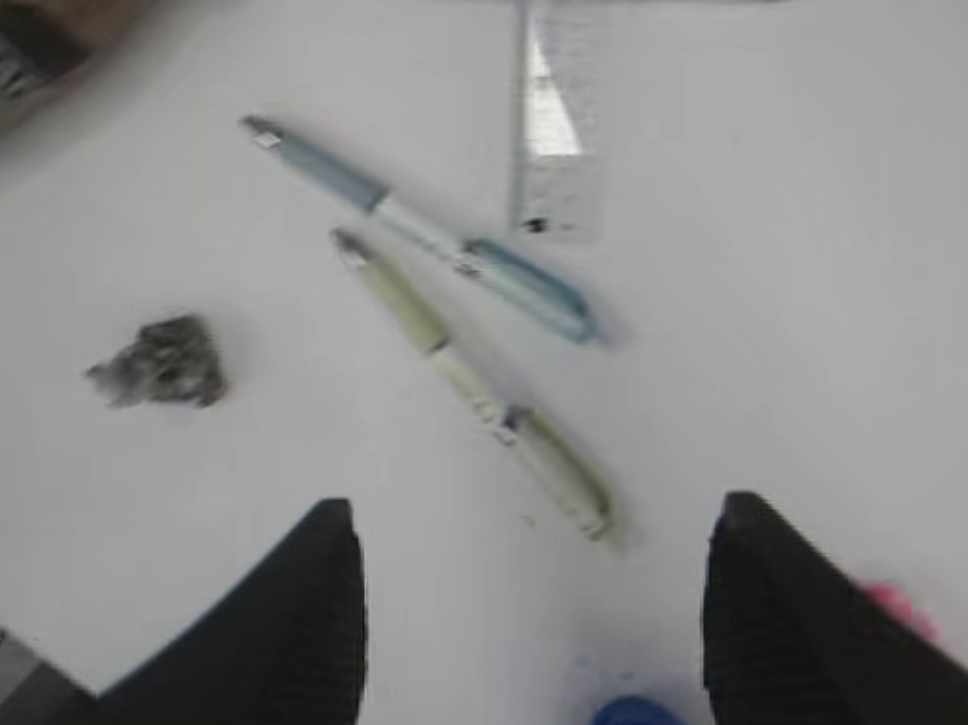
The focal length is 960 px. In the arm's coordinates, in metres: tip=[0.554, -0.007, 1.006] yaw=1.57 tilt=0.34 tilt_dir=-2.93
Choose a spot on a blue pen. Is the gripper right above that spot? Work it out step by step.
Blue pen: pixel (477, 259)
Where the gripper would land: (563, 335)
Gap right in the picture ≈ -0.030 m
Gap up in the picture ≈ 0.026 m
Picture right, in the arm's axes = (cos(yaw), sin(yaw)) = (cos(1.57), sin(1.57)) = (0.001, 1.000)
Picture up, in the arm's axes = (-sin(yaw), cos(yaw)) = (-1.000, 0.001)
Move = gap right · picture right + gap up · picture up = -0.030 · (0.001, 1.000) + 0.026 · (-1.000, 0.001) = (-0.026, -0.030) m
Goal = tip + move = (0.554, -0.007) + (-0.026, -0.030) = (0.528, -0.037) m
Length of the move = √((-0.026)² + (-0.030)²) = 0.040 m
Lined up (within 0.02 m)? 0.040 ≥ 0.02, so no
